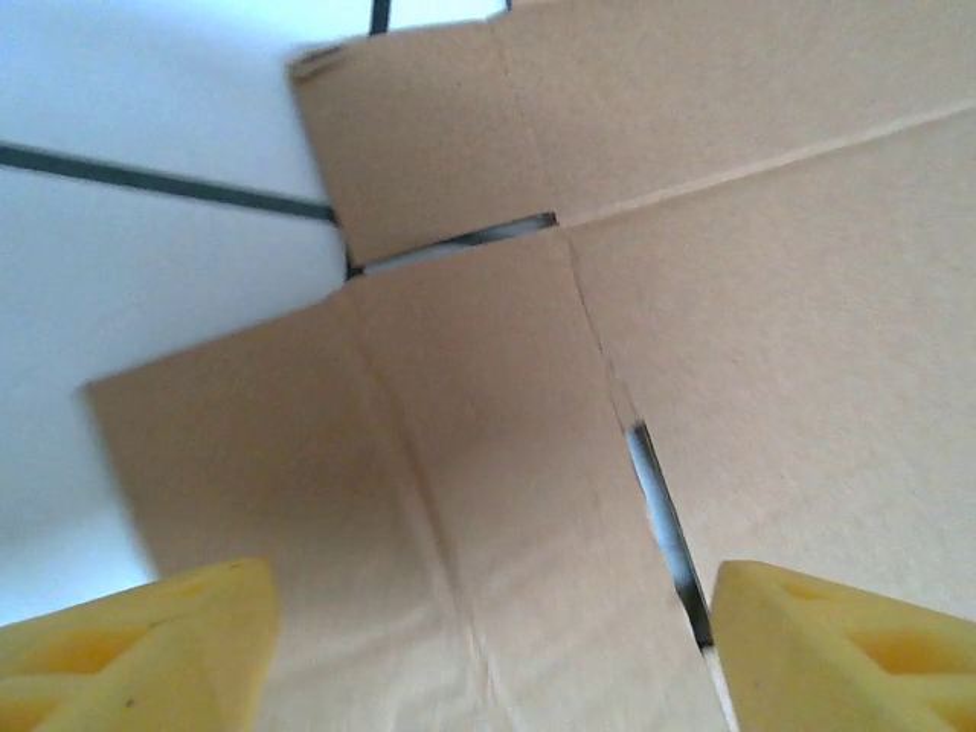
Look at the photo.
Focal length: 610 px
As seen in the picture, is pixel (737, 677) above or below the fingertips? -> Below.
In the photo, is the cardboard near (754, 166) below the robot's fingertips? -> No.
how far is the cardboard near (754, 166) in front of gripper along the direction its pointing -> 0.105 meters.
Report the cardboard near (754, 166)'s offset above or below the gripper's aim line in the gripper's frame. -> Up by 0.049 meters.
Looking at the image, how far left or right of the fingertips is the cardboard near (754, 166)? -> Right by 0.072 meters.
